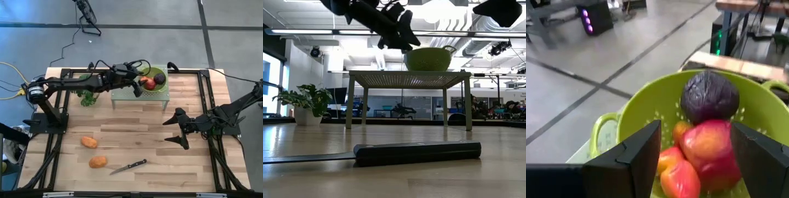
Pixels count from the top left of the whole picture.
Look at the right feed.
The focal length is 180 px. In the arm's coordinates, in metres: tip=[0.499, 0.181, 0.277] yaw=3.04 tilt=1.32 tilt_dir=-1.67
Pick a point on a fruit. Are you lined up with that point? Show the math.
Fruit: pixel (707, 137)
Spot straight below the gripper: (694, 173)
Error right in the picture ≈ 0.011 m
Error up in the picture ≈ 0.020 m
Picture right, in the arm's axes = (cos(yaw), sin(yaw)) = (cos(3.04), sin(3.04)) = (-0.995, 0.101)
Picture up, in the arm's axes = (-sin(yaw), cos(yaw)) = (-0.101, -0.995)
Move = error right × picture right + error up × picture up = 0.011 × (-0.995, 0.101) + 0.020 × (-0.101, -0.995) = (-0.013, -0.019) m
New position = tip + move = (0.499, 0.181) + (-0.013, -0.019) = (0.486, 0.162) m
Length of the move = √((-0.013)² + (-0.019)²) = 0.023 m
Lined up (within 0.02 m)? 0.023 ≥ 0.02, so no
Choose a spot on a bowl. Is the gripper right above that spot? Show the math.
Bowl: pixel (772, 118)
Spot straight below the gripper: (694, 173)
Error right in the picture ≈ 0.078 m
Error up in the picture ≈ 0.052 m
Picture right, in the arm's axes = (cos(yaw), sin(yaw)) = (cos(3.04), sin(3.04)) = (-0.995, 0.101)
Picture up, in the arm's axes = (-sin(yaw), cos(yaw)) = (-0.101, -0.995)
Move = error right × picture right + error up × picture up = 0.078 × (-0.995, 0.101) + 0.052 × (-0.101, -0.995) = (-0.083, -0.044) m
New position = tip + move = (0.499, 0.181) + (-0.083, -0.044) = (0.416, 0.137) m
Length of the move = √((-0.083)² + (-0.044)²) = 0.094 m
Lined up (within 0.02 m)? 0.094 ≥ 0.02, so no
